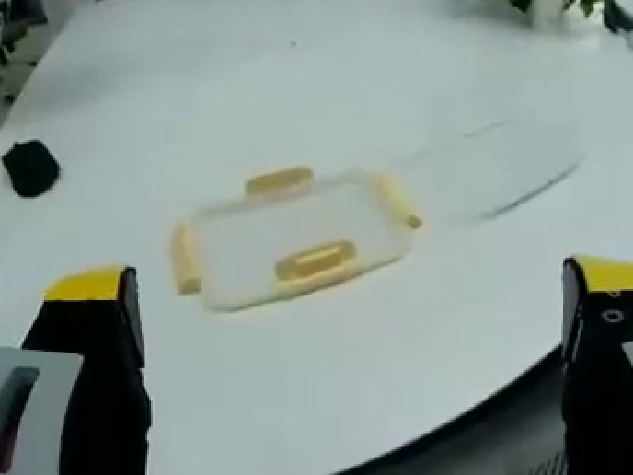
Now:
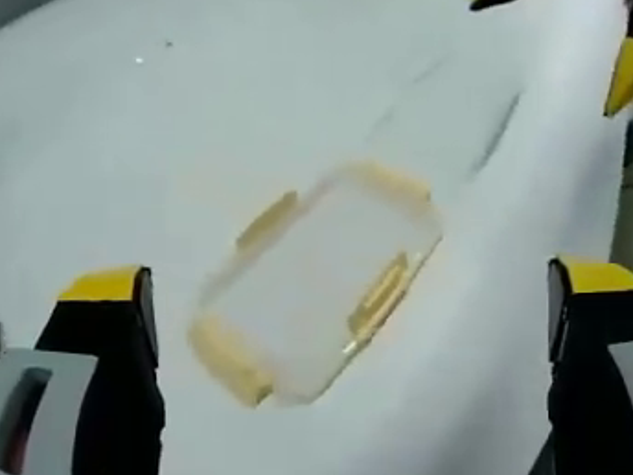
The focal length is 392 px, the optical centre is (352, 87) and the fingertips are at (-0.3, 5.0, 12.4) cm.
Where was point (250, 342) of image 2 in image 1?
[205, 254]
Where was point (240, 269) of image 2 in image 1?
[236, 209]
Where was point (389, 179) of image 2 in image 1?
[388, 194]
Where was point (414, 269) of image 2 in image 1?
[364, 266]
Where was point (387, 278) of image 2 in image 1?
[327, 251]
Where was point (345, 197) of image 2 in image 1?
[348, 192]
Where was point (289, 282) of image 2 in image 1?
[266, 230]
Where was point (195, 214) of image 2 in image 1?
[234, 163]
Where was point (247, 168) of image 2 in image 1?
[293, 147]
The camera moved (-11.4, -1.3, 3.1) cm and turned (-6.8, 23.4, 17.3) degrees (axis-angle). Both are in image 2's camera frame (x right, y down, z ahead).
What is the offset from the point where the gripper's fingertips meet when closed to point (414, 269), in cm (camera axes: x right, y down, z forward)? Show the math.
Same point in image 1: (364, 266)
Lens distortion: significant, but it mostly cancels in the depth
Without the rotation = (364, 266) rotated by (6.8, -23.4, -17.3) degrees = (250, 232)
Disparity in x = 250 − 414 = -164 px
Pixels from centre = 250 − 352 = -102 px
Depth = (focal length × move right − pixels from centre × move ahead) ÷ disparity = (392 × (-11.4) − (-102) × 3.1) ÷ (-164) = (-4468.8 − (-316.2)) ÷ (-164) = -4152.6 ÷ (-164) = 25.3 cm
Right of the camera ≈ 4.4 cm
Down from the camera ≈ 12.8 cm
Offset = (right, down, depth) − fingertips = (4.4, 12.8, 25.3) − (-0.3, 5.0, 12.4) = (4.7, 7.8, 12.9) cm
If I closed now, would that point be between the fingertips? no
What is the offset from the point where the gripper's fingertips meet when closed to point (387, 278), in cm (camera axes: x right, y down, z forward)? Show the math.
Same point in image 1: (327, 251)
Lens distortion: significant, but it mostly cancels in the depth
Without the rotation = (327, 251) rotated by (6.8, -23.4, -17.3) degrees = (208, 235)
Disparity in x = 208 − 387 = -179 px
Pixels from centre = 208 − 352 = -144 px
Depth = (focal length × move right − pixels from centre × move ahead) ÷ disparity = (392 × (-11.4) − (-144) × 3.1) ÷ (-179) = (-4468.8 − (-446.4)) ÷ (-179) = -4022.4 ÷ (-179) = 22.5 cm
Right of the camera ≈ 2.2 cm
Down from the camera ≈ 12.0 cm
Offset = (right, down, depth) − fingertips = (2.2, 12.0, 22.5) − (-0.3, 5.0, 12.4) = (2.5, 7.0, 10.1) cm
If I closed now, would that point be between the fingertips? no
